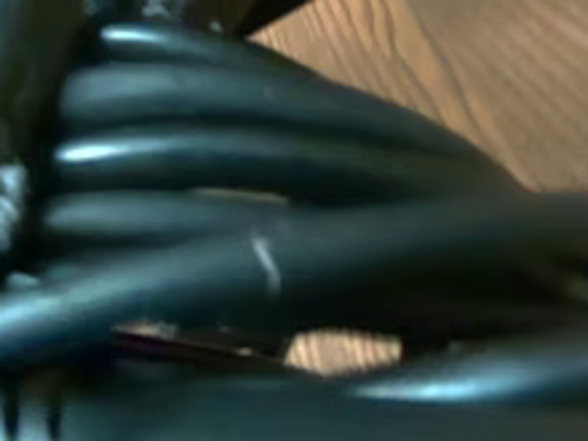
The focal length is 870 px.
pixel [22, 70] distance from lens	56mm
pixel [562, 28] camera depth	279mm
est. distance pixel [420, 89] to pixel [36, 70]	257mm
